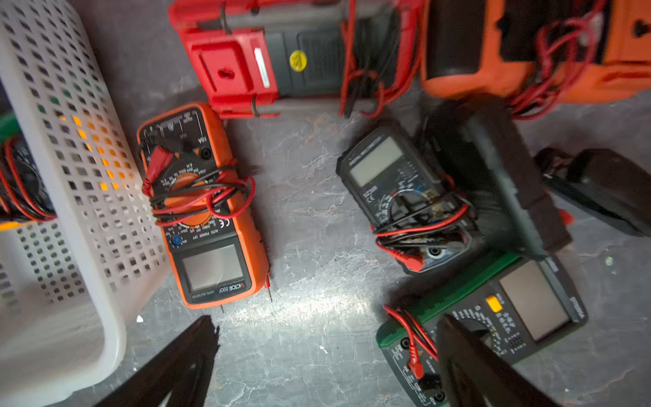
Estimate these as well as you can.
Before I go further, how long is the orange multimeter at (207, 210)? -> About 16.8 cm.
